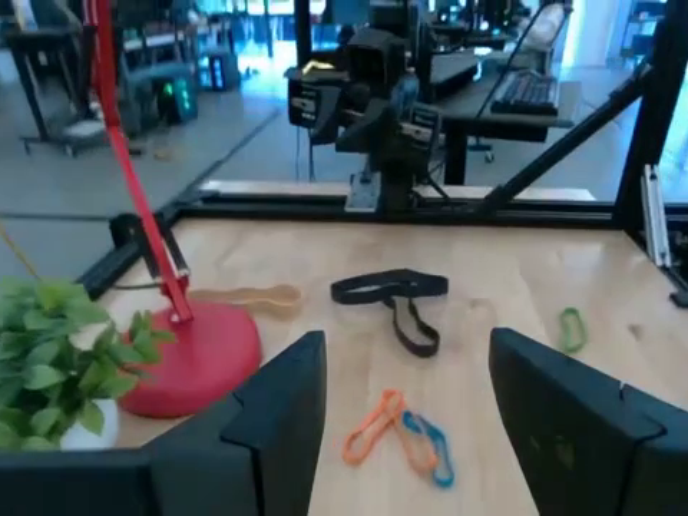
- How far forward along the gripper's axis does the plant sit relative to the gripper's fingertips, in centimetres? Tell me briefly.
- About 13.1 cm along the axis.
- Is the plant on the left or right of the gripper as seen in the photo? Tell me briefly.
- Left, no doubt.
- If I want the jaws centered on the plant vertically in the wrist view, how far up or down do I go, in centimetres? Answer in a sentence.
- Move 11.7 cm down.
